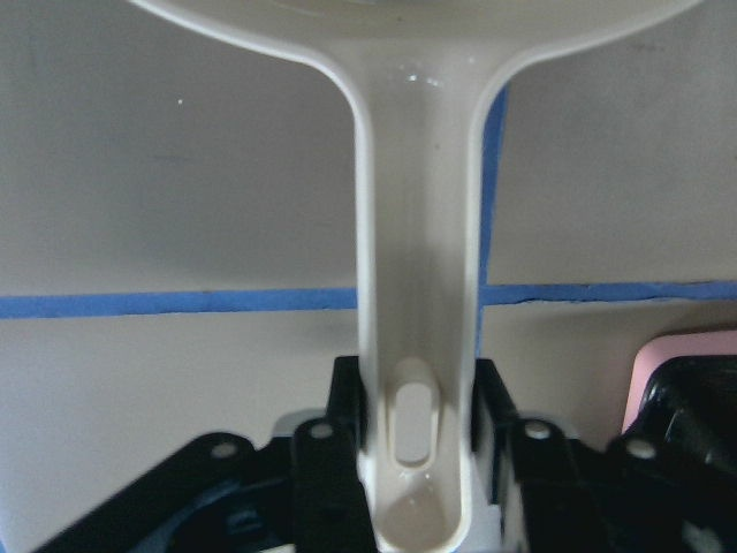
I need the actual distance from the surface at x=238, y=273 to the surface at x=177, y=204, not the on-screen one. Report lengths in cm. 3.3
Need depth of the surface at x=234, y=25 from the camera. Report lengths in cm. 14.3
How much distance separates the camera from the surface at x=238, y=273 in cm? 19.9
At what distance from the camera does the surface at x=20, y=262 appear in cm? 19.2
